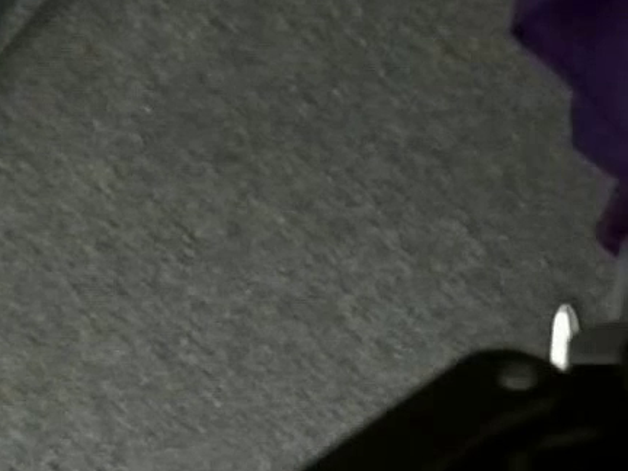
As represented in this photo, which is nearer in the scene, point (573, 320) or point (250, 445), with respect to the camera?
point (573, 320)

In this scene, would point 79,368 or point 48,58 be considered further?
point 79,368

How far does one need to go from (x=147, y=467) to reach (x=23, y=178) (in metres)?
0.083

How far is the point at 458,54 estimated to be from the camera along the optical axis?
10.05 inches

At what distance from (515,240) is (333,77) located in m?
0.061

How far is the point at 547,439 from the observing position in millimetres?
113

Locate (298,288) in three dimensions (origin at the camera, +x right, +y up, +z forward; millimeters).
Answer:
(-3, -13, 280)

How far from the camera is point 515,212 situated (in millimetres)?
267

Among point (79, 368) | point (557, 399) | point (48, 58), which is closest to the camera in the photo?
point (557, 399)

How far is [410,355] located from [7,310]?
0.330ft

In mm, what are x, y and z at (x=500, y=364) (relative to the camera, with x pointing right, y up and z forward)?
(21, -15, 120)

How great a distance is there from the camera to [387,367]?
0.937ft

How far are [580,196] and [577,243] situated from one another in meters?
0.013

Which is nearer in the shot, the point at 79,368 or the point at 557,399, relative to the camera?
the point at 557,399

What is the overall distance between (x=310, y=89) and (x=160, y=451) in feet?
0.351

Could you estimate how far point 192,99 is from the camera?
0.266 meters

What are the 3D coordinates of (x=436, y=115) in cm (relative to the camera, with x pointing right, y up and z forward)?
(3.0, 2.9, 26.1)

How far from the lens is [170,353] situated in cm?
29.0

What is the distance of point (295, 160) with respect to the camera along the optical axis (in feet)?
0.882

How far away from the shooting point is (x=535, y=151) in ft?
0.857

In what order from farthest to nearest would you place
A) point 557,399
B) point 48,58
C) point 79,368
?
1. point 79,368
2. point 48,58
3. point 557,399

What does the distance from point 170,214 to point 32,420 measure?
69 millimetres

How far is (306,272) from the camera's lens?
279 mm
